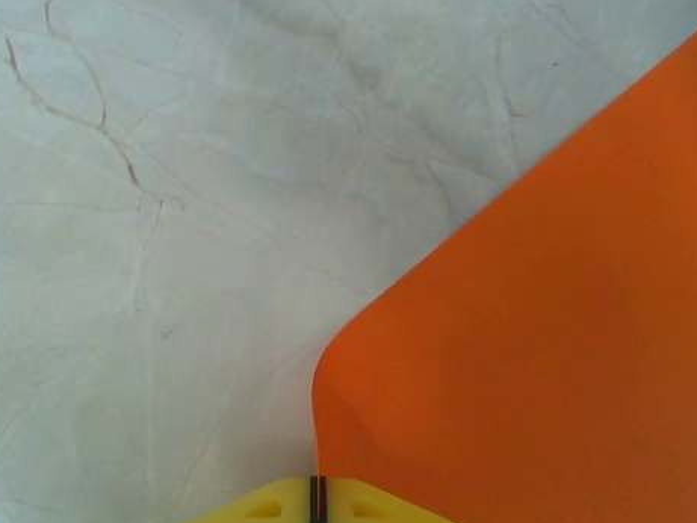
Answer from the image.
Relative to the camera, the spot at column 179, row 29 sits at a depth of 11.0 cm.
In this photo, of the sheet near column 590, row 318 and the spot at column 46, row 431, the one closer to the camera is the spot at column 46, row 431.
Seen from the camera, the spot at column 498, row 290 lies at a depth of 11.7 cm.
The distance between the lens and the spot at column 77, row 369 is 9.7 cm.
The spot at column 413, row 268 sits 11.5 cm from the camera.
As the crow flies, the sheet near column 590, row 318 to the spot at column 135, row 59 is 10.0 cm.
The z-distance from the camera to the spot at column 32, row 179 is 9.9 cm.
